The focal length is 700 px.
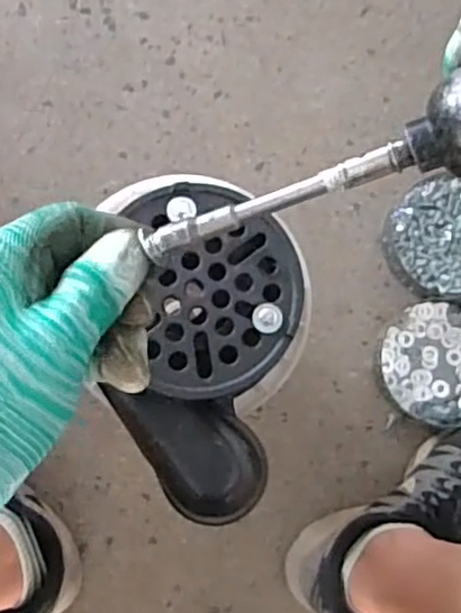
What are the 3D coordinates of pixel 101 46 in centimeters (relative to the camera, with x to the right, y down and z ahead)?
(-14.4, -28.9, 76.7)

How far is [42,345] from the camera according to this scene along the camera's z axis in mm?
239

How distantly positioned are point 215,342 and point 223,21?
0.484 meters

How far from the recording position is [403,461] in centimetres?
75.4

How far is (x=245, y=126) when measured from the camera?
771 millimetres

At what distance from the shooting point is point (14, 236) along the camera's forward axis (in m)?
0.263

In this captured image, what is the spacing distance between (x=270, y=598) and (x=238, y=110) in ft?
1.708

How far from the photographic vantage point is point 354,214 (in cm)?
77.1

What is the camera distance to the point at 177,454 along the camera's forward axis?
46.9 cm

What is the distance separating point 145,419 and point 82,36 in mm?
492

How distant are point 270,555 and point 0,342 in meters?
0.571

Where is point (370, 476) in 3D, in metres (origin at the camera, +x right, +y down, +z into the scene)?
(0.145, 0.179, 0.749)

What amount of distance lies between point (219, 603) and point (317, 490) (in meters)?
0.153

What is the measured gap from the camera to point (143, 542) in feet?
2.375

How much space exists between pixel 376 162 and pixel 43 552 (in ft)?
1.684

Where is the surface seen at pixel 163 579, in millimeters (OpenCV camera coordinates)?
(-70, 280, 721)

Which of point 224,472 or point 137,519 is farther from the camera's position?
point 137,519

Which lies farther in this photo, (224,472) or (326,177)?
(224,472)

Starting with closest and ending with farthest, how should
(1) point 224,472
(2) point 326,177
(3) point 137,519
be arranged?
(2) point 326,177 → (1) point 224,472 → (3) point 137,519

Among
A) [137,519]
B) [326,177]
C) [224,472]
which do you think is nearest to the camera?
[326,177]

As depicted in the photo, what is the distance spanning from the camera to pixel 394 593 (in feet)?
1.859

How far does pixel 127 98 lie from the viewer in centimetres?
76.6
